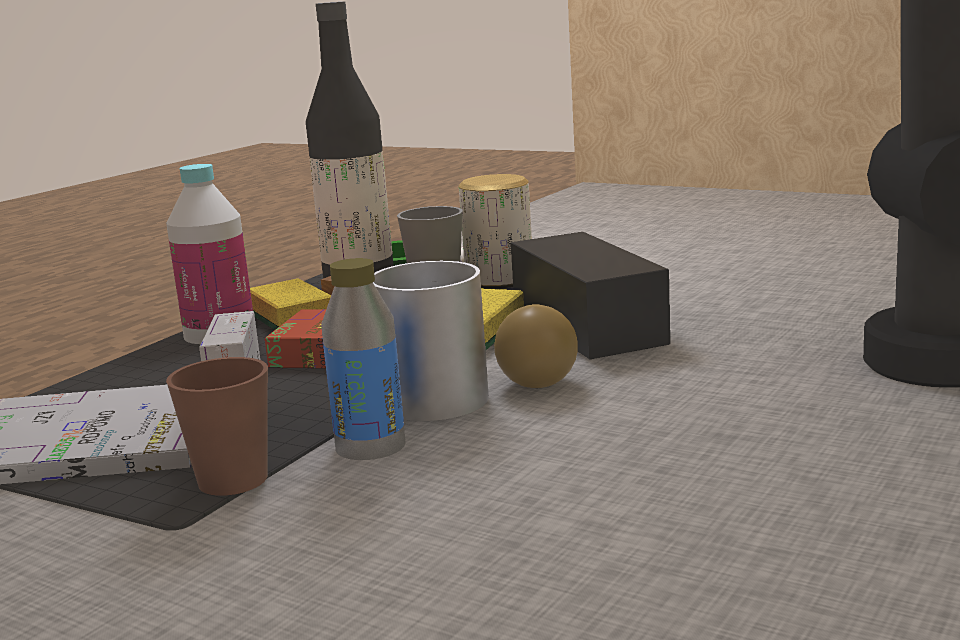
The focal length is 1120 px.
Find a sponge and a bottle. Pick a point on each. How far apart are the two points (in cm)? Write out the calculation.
Sponge: pixel (286, 301), depth ≈ 108.9 cm
Bottle: pixel (206, 253), depth ≈ 104.2 cm
Gap across the image ≈ 7.9 cm
Depth gap = 108.9 - 104.2 = 4.7 cm
Total distance = sqrt(gap across the image^2 + depth gap^2) = sqrt(7.9^2 + 4.7^2) = 9.2 cm
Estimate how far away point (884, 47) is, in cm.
145.4
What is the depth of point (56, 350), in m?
3.181
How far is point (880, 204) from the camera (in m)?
0.890
